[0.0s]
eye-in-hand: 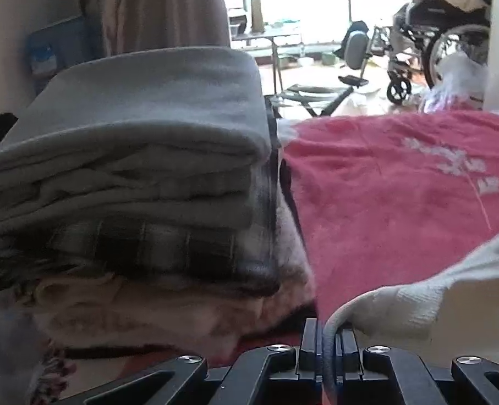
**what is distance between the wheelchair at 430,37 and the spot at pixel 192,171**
~199.8 cm

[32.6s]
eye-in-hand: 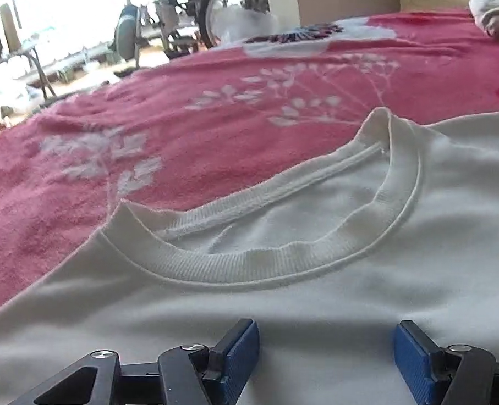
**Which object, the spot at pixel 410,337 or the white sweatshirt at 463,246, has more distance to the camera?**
I'd go with the white sweatshirt at 463,246.

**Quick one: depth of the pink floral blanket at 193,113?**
I'd estimate 35.2 cm.

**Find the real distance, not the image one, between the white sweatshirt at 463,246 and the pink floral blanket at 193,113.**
approx 24.9 cm

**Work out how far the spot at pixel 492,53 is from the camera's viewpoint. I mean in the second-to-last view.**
Looks like 156.7 cm.

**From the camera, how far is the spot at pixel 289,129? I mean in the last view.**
The spot at pixel 289,129 sits about 30.4 cm away.

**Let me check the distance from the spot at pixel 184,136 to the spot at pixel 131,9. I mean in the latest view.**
About 196.2 cm apart.

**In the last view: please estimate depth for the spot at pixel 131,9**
193.3 cm or so.

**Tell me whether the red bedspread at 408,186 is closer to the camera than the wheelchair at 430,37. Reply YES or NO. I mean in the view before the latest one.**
YES

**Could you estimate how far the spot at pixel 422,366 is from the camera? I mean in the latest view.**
9.8 cm or so.

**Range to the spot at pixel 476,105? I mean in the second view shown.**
Close to 30.7 cm.

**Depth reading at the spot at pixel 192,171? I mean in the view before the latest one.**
Close to 26.0 cm.

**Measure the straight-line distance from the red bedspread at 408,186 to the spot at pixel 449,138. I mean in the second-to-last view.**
That's roughly 17.3 cm.

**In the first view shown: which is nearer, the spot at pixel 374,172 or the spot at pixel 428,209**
The nearer one is the spot at pixel 428,209.

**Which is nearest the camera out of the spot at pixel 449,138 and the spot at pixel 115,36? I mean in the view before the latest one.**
The spot at pixel 449,138 is closer.

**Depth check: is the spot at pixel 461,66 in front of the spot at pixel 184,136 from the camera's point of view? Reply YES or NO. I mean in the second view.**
NO

